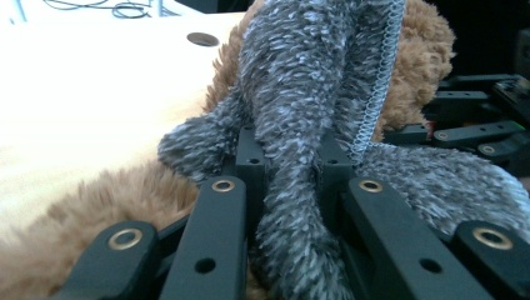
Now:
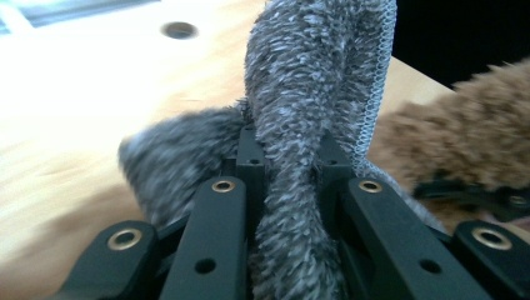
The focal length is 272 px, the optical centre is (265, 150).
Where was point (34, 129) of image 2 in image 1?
[54, 101]
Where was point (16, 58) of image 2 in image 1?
[44, 41]
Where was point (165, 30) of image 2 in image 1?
[188, 37]
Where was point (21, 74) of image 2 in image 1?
[47, 54]
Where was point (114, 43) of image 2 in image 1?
[139, 40]
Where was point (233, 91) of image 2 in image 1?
hidden
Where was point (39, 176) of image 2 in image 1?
[53, 143]
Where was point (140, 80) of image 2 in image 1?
[163, 73]
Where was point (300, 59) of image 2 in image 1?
moved
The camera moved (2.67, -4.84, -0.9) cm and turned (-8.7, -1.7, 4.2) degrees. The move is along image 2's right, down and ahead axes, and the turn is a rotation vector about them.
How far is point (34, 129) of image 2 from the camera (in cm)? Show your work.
In image 1: (54, 101)
Lens distortion: small
Without the rotation = (54, 101) rotated by (8.7, 1.7, -4.2) degrees = (55, 74)
Shift in y = 74 - 129 = -55 px
Pixels from centre = 74 - 150 = -76 px
Depth = (focal length * move down - pixels from centre * move ahead) / shift = (272 * (-4.84) - (-76) * (-0.9)) / (-55) = (-1316.48 - 68.4) / (-55) = -1384.88 / (-55) = 25.2 cm
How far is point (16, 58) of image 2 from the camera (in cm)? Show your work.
In image 1: (44, 41)
Lens distortion: small
Without the rotation = (44, 41) rotated by (8.7, 1.7, -4.2) degrees = (33, 11)
Shift in y = 11 - 58 = -47 px
Pixels from centre = 11 - 150 = -139 px
Depth = (focal length * move down - pixels from centre * move ahead) / shift = (272 * (-4.84) - (-139) * (-0.9)) / (-47) = (-1316.48 - 125.1) / (-47) = -1441.58 / (-47) = 30.7 cm
